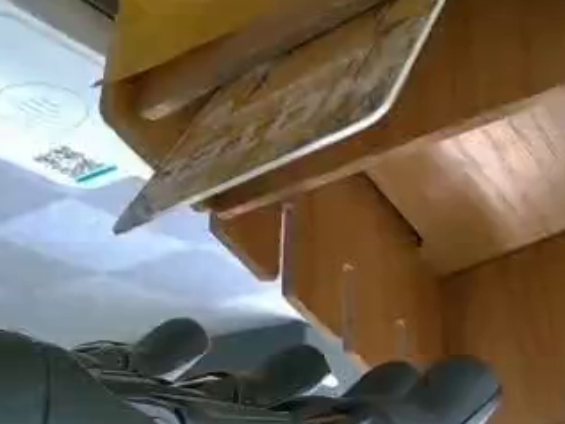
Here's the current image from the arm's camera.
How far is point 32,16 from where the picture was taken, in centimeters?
The depth is 19.8 centimeters.
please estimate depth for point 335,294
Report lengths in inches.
That's 7.9 inches.
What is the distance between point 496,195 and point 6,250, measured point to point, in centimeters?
Estimated: 249.3 centimeters.
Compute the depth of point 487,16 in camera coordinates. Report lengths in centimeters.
The camera is 13.8 centimeters from point 487,16.
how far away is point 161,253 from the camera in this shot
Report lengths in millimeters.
The camera is 2491 millimeters from point 161,253.
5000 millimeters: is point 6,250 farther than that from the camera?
no
